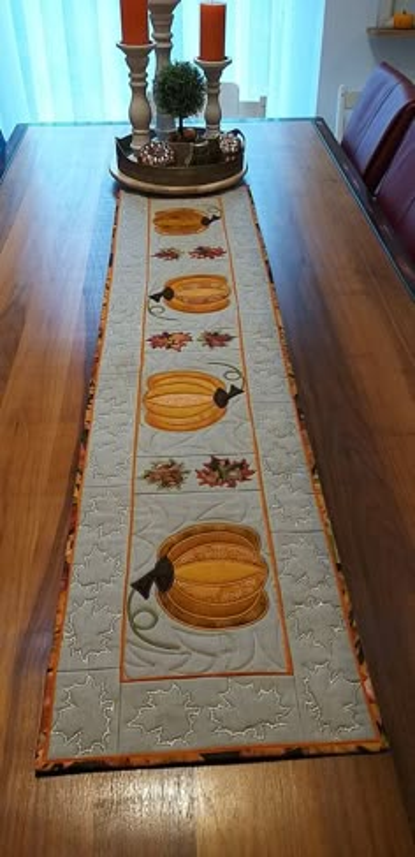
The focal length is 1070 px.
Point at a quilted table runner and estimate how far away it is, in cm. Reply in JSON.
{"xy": [196, 520], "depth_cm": 197.1}
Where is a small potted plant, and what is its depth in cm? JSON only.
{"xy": [183, 106], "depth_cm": 285.6}
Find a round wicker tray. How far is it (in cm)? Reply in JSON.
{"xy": [174, 175], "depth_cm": 290.1}
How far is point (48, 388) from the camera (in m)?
2.253
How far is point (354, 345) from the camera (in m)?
2.343
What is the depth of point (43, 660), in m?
1.801
